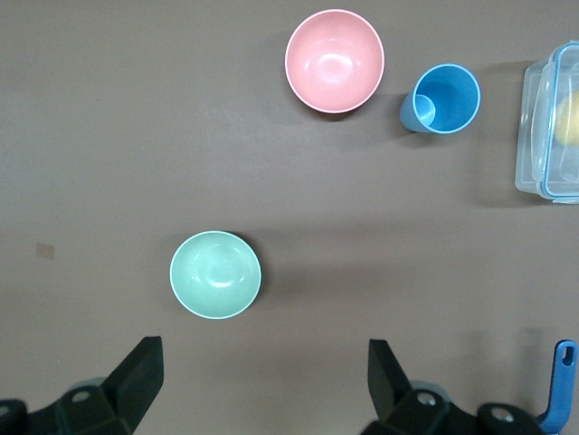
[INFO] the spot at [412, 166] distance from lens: 54.3 centimetres
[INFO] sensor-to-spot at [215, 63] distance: 52.7 centimetres
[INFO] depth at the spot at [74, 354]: 59.5 centimetres
